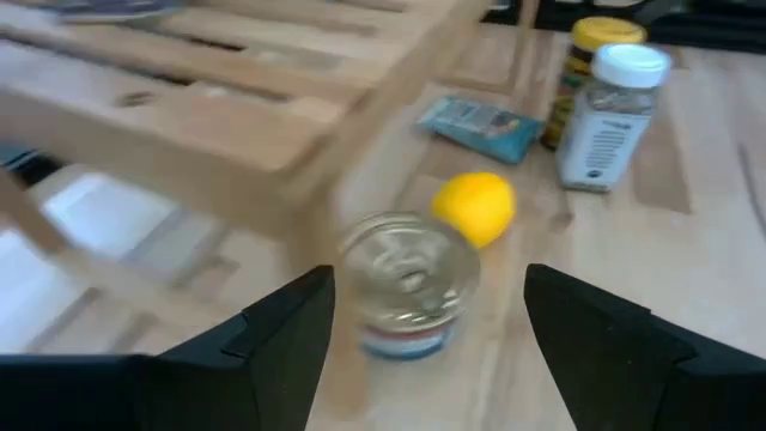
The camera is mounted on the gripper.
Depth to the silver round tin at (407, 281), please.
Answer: approx. 0.224 meters
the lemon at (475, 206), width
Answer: approx. 0.053 meters
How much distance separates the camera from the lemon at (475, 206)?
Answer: approx. 0.262 meters
